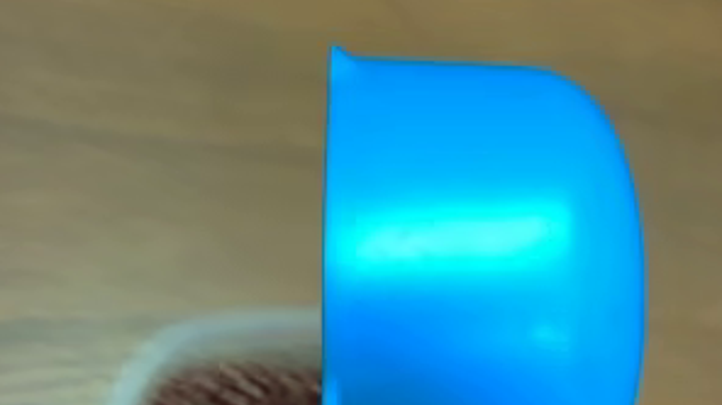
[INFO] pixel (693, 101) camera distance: 51.4 cm
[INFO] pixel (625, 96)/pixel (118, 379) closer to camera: Pixel (118, 379)
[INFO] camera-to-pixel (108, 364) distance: 32.2 cm
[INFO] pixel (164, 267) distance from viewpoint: 35.0 cm
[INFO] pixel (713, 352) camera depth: 42.4 cm
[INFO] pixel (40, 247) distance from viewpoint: 33.7 cm
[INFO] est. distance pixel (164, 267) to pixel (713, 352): 29.2 cm
